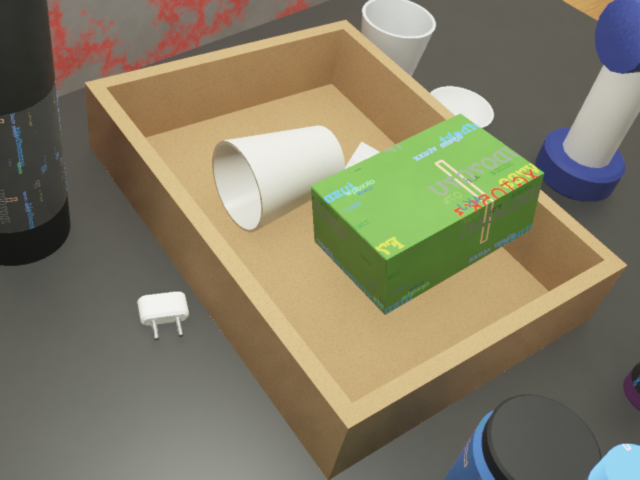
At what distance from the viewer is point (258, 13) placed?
128.5 cm

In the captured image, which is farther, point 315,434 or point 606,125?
point 606,125

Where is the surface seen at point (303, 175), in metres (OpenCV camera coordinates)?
(-0.014, -0.056, 0.658)

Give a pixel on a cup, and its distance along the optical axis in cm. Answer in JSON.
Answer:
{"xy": [274, 173], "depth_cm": 63.8}

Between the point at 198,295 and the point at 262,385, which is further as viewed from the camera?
the point at 198,295

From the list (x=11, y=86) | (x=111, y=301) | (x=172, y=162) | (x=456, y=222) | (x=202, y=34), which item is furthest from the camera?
(x=202, y=34)

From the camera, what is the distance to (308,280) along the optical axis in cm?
65.9

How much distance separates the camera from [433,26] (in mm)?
824

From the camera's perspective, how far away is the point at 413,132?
779 millimetres

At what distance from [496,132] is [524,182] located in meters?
0.279

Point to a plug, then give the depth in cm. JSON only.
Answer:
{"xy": [163, 311], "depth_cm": 59.8}

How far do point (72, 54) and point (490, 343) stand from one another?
77.0 cm

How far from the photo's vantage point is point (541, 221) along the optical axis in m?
0.677

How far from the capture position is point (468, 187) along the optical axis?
59.4cm

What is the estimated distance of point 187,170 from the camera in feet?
2.390

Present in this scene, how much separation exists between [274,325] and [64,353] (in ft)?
0.557

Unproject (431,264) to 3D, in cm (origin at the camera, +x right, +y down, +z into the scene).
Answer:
(8.7, 1.9, 58.5)

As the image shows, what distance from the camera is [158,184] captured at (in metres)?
0.615

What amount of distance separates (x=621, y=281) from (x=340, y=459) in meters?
0.363
